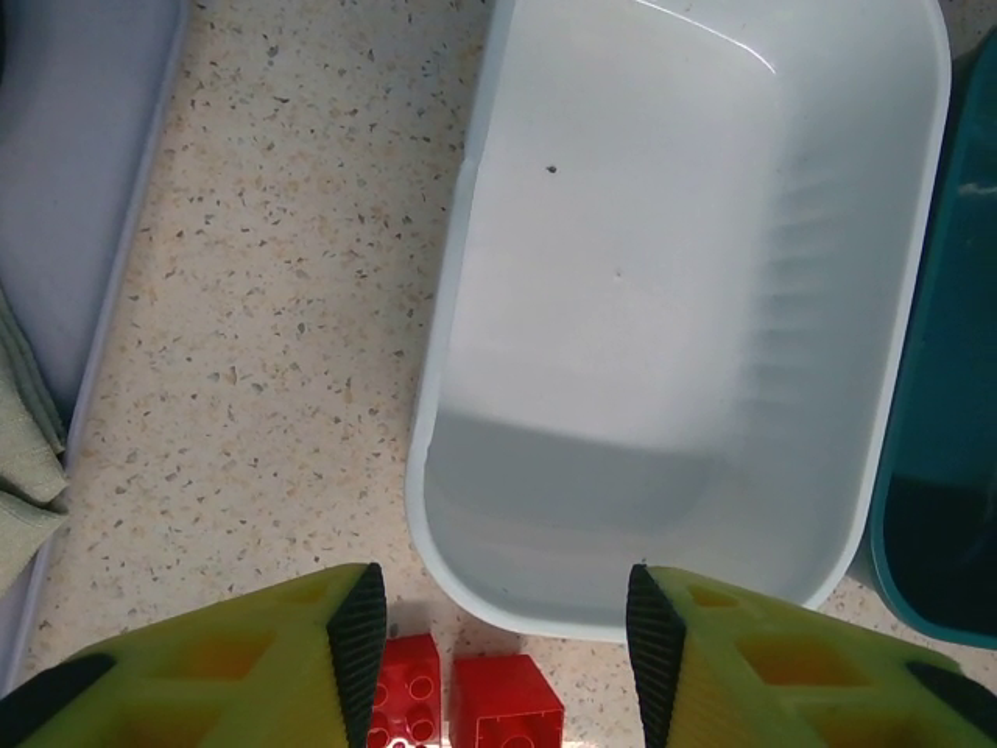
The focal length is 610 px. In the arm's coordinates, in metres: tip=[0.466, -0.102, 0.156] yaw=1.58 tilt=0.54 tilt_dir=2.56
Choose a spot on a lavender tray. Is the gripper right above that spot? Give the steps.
Lavender tray: at (64, 156)
Spot straight below the gripper: (417, 488)
Error right in the image: about -0.103 m
Error up in the image: about 0.101 m
Image right, in the arm's axes = (cos(yaw), sin(yaw)) = (cos(1.58), sin(1.58)) = (-0.009, 1.000)
Image up, in the arm's axes = (-sin(yaw), cos(yaw)) = (-1.000, -0.009)
Move = error right * image right + error up * image up = -0.103 * (-0.009, 1.000) + 0.101 * (-1.000, -0.009) = (-0.100, -0.104) m
New position = tip + move = (0.466, -0.102) + (-0.100, -0.104) = (0.366, -0.206) m
Length of the move = sqrt((-0.100)^2 + (-0.104)^2) = 0.144 m
Lined up (within 0.02 m)? 0.144 >= 0.02, so no
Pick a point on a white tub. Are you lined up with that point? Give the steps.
White tub: at (686, 281)
Spot straight below the gripper: (417, 488)
Error right in the image: about 0.124 m
Error up in the image: about 0.069 m
Image right, in the arm's axes = (cos(yaw), sin(yaw)) = (cos(1.58), sin(1.58)) = (-0.009, 1.000)
Image up, in the arm's axes = (-sin(yaw), cos(yaw)) = (-1.000, -0.009)
Move = error right * image right + error up * image up = 0.124 * (-0.009, 1.000) + 0.069 * (-1.000, -0.009) = (-0.070, 0.123) m
New position = tip + move = (0.466, -0.102) + (-0.070, 0.123) = (0.396, 0.021) m
Length of the move = sqrt((-0.070)^2 + 0.123^2) = 0.142 m
Lined up (within 0.02 m)? 0.142 >= 0.02, so no
